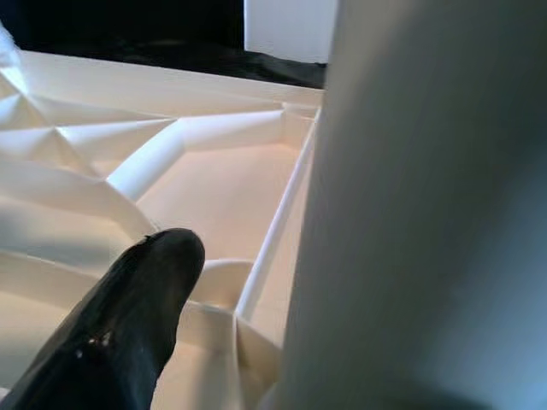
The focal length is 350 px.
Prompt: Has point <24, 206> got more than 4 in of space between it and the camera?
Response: Yes

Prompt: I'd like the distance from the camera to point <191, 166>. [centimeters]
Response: 25.2 cm

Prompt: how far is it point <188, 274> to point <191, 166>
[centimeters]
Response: 17.1 cm

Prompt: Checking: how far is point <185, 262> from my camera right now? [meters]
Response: 0.090 m

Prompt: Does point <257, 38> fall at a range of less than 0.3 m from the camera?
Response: No

